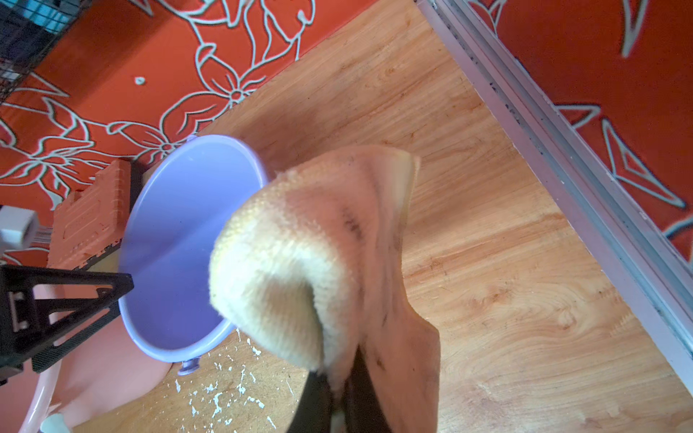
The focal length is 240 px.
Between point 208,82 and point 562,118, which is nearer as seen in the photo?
point 562,118

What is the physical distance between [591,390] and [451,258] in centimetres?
16.2

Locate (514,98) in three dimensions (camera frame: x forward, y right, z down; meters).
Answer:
(0.343, 0.247, -0.151)

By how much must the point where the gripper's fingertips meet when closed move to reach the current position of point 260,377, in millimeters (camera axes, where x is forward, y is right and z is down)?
(271, -121, 182)

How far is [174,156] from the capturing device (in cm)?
27.7

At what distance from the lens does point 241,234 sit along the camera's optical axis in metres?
0.071

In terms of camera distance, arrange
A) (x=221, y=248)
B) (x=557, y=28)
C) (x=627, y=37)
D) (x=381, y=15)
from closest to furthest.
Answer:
(x=221, y=248)
(x=627, y=37)
(x=557, y=28)
(x=381, y=15)

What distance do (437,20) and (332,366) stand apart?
0.497 m

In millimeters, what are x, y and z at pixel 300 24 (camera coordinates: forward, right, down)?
(473, -76, -342)

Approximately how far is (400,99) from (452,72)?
0.265 ft

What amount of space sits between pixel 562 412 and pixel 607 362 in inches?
2.40

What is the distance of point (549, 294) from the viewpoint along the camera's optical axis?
0.259 m

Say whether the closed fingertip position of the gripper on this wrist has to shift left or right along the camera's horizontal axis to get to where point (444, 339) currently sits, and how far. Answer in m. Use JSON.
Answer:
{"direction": "right", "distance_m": 0.123}

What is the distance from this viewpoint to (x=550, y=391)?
241 mm

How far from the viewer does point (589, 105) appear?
11.28 inches

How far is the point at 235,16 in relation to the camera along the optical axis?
433 mm

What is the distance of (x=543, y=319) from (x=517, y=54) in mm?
346

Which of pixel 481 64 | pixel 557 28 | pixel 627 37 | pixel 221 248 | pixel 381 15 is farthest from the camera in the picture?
pixel 381 15

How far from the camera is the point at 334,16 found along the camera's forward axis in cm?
47.7

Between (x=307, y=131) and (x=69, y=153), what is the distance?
57.0cm

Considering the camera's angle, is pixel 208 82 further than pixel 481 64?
Yes

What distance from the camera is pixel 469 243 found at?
0.984 feet

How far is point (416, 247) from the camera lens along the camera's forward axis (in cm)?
32.3

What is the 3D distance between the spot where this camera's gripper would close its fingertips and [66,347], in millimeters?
248

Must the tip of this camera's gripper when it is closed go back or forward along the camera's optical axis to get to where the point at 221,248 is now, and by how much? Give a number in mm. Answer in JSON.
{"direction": "back", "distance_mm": 24}

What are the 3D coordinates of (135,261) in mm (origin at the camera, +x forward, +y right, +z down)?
(280, -236, 53)

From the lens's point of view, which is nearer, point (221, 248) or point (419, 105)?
point (221, 248)
